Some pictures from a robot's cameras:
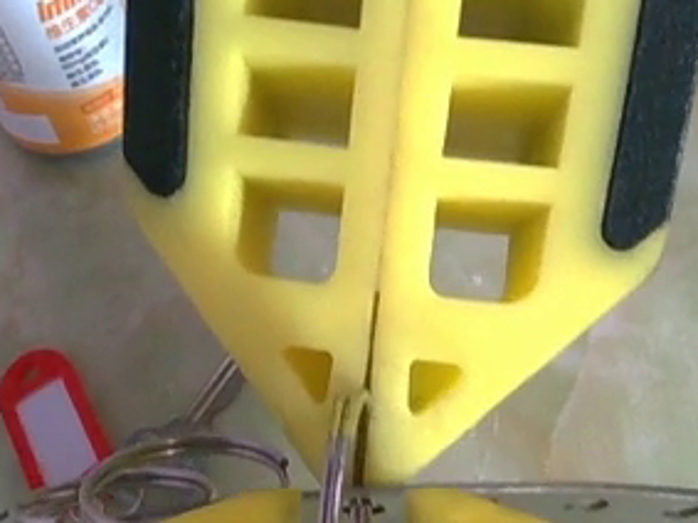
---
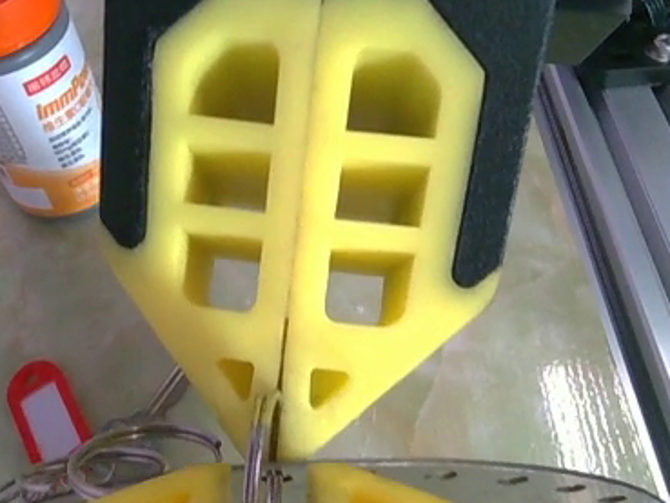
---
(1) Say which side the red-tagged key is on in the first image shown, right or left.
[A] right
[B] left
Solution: [B]
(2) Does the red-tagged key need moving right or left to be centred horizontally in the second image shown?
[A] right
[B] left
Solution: [A]
